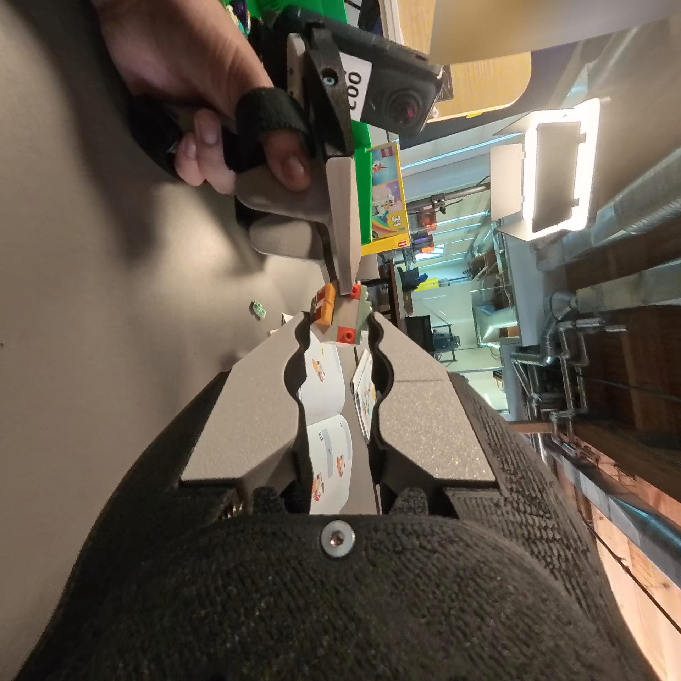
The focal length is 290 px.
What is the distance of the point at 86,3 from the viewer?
14.6cm

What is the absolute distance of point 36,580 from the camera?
100mm

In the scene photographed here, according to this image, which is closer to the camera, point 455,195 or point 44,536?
point 44,536

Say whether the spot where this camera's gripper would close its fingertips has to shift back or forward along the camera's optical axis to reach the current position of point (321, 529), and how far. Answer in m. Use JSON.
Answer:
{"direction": "back", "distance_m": 0.102}

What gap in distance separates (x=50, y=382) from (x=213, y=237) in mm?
142

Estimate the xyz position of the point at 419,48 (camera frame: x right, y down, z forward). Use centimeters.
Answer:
(12.9, -47.9, 46.8)

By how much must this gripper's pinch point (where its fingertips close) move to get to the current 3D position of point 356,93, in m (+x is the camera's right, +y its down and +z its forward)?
(0.012, -0.158, 0.046)

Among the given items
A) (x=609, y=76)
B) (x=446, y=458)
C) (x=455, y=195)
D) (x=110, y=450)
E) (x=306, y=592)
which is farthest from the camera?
(x=609, y=76)

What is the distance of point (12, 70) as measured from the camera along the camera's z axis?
113 millimetres

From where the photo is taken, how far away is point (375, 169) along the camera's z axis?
1.731 feet

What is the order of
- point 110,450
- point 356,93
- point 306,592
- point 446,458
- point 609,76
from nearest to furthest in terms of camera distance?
1. point 306,592
2. point 446,458
3. point 110,450
4. point 356,93
5. point 609,76

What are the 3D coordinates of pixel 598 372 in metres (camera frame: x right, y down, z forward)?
(3.681, 0.453, 4.081)

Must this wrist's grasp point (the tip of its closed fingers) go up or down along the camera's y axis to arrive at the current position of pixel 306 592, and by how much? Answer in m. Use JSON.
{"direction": "down", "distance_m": 0.052}

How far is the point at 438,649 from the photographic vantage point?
39 mm

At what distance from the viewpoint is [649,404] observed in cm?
329.8

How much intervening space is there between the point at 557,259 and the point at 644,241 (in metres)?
0.908

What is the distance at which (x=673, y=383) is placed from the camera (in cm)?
311.2

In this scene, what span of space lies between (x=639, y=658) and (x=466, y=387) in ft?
0.187

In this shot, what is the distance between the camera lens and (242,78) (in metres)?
0.140

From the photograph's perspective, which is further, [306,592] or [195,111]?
[195,111]

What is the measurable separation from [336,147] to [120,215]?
0.381 ft

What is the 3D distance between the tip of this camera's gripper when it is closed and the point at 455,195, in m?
0.811

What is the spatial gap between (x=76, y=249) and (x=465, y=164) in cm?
593.3

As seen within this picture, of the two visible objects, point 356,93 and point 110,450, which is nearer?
point 110,450

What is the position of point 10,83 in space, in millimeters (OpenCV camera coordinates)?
(-129, -101, 112)

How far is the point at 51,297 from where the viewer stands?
0.379 feet

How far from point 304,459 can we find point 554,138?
2.128 ft
